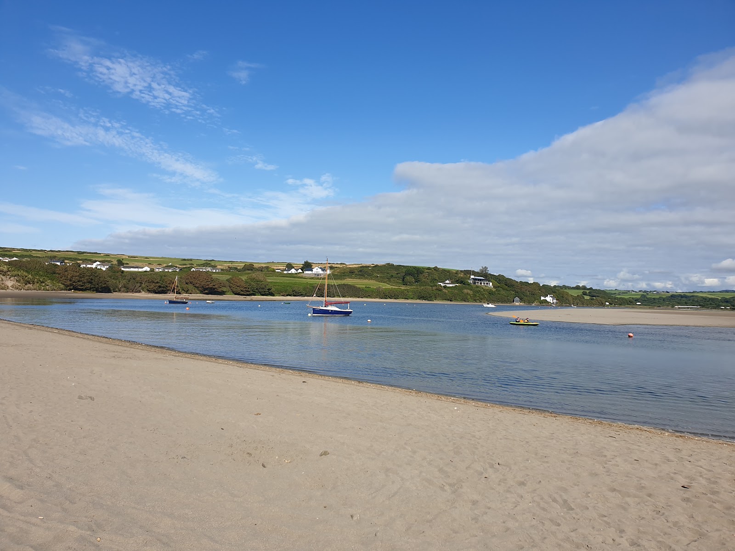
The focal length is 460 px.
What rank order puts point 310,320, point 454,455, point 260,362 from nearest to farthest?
point 454,455 → point 260,362 → point 310,320

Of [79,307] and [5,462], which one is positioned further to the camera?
[79,307]

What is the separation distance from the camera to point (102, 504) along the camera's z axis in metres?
5.52

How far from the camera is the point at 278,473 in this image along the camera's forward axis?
7.00 metres

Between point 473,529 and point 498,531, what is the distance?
0.30 m

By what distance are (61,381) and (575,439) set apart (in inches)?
507

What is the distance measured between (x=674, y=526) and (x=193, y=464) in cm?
689

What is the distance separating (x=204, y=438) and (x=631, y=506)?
7.07 meters

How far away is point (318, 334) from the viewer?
39438 millimetres

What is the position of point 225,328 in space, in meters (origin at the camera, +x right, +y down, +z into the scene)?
(-12.40, 4.59, 39.88)

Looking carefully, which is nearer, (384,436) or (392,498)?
(392,498)

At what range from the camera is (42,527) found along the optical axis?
482cm

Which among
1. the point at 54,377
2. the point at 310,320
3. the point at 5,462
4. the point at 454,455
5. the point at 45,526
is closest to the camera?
the point at 45,526

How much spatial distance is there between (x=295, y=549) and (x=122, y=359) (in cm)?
1465

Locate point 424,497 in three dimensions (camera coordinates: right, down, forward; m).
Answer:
(0.82, 3.17, 6.52)

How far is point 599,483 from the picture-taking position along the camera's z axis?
7.51 meters

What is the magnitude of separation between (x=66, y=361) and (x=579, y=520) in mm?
15937

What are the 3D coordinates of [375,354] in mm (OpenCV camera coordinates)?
(490, 4546, 26391)

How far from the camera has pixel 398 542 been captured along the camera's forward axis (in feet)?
17.3

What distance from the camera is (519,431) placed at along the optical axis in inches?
411

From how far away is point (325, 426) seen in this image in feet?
32.0

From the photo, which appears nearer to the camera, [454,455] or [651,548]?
[651,548]

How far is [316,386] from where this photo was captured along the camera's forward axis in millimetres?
14469
